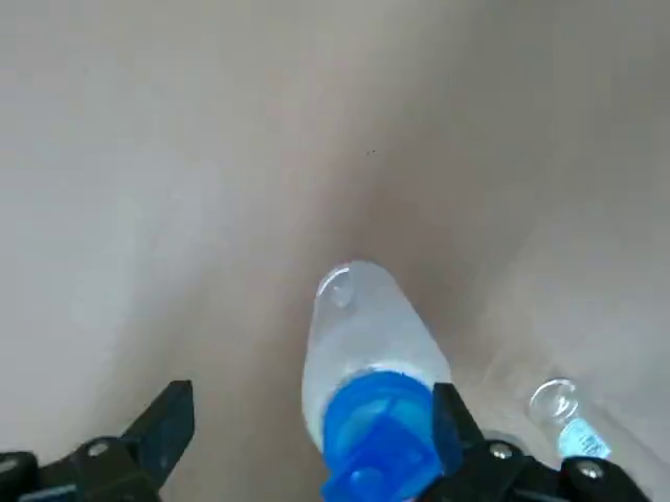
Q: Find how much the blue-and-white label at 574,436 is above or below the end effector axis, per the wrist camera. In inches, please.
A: 5.5 in down
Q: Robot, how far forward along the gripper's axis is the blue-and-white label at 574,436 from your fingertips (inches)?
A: 7.9 in
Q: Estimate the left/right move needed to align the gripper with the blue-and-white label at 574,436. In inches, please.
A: 8.8 in right
